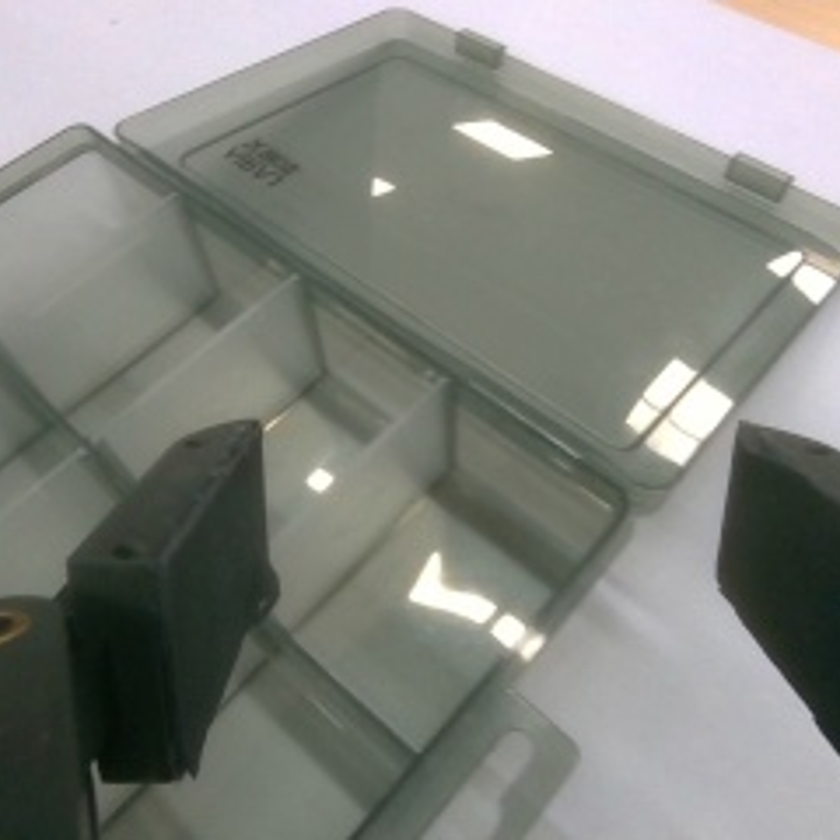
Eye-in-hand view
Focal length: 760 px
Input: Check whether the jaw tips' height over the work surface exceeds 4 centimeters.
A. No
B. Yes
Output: B.
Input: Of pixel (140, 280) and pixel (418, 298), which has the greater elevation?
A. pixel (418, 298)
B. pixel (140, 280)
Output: B.
